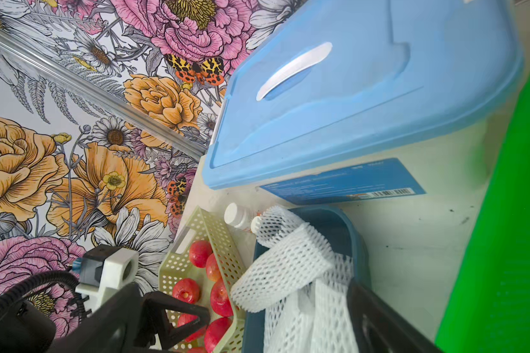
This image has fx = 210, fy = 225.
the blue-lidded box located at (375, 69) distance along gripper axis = 12.5 centimetres
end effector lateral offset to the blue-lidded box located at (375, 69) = 10.3 centimetres right
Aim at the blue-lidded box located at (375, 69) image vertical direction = up
